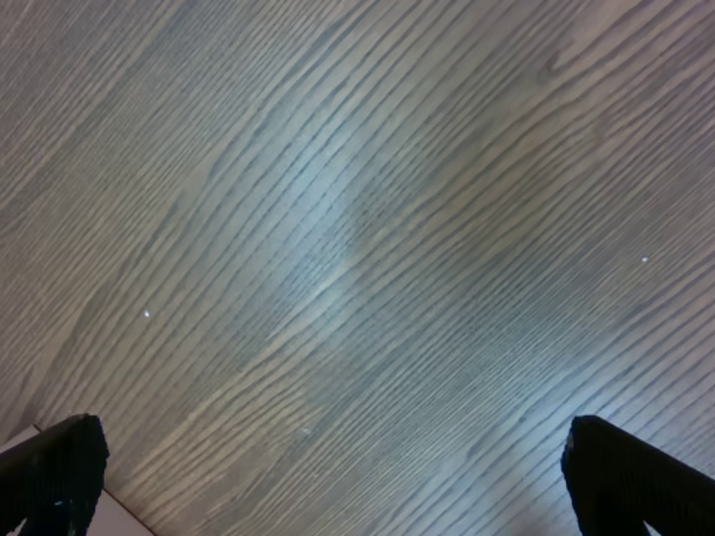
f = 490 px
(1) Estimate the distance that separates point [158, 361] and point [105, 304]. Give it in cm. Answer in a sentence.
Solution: Point [158, 361] and point [105, 304] are 6.1 centimeters apart.
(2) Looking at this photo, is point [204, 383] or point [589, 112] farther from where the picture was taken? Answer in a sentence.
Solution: Of point [204, 383] and point [589, 112], the one with the larger depth is point [204, 383].
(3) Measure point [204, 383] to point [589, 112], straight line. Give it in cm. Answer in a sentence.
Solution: Measured in 3D, the distance from point [204, 383] to point [589, 112] is 33.6 centimeters.
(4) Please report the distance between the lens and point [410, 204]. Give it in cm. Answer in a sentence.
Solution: Looking through the camera, point [410, 204] is about 33.9 centimeters away.
